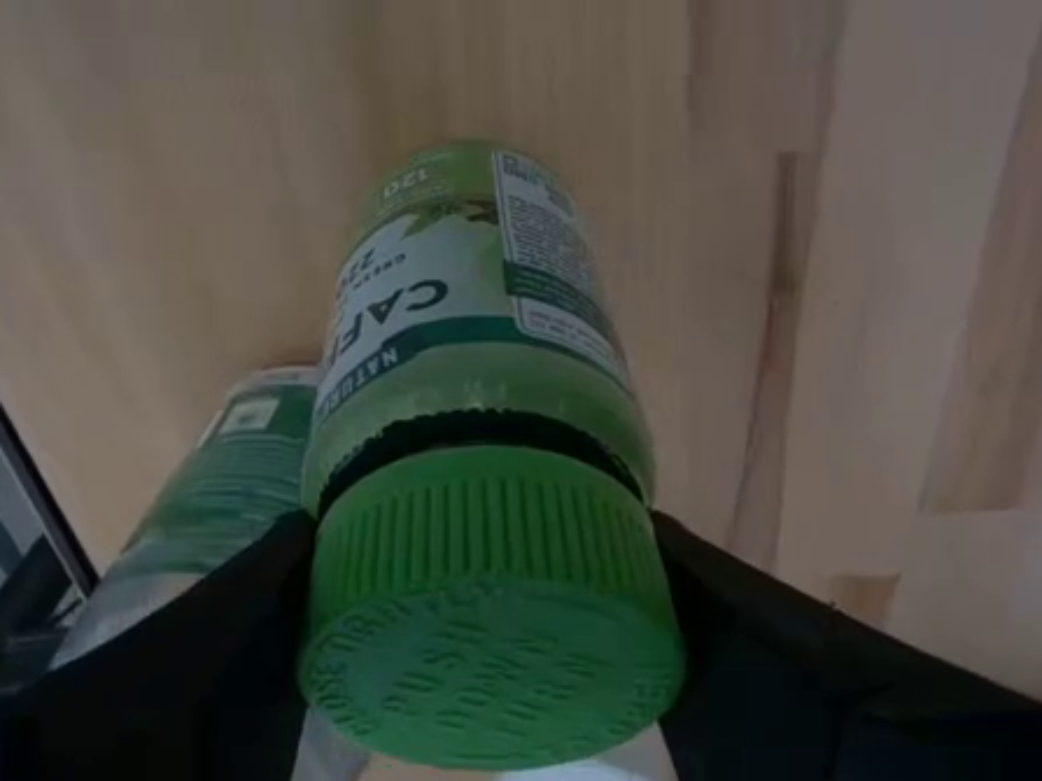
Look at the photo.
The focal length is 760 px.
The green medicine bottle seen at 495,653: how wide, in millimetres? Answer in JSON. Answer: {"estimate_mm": 46}
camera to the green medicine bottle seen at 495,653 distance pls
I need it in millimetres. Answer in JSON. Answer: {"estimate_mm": 80}
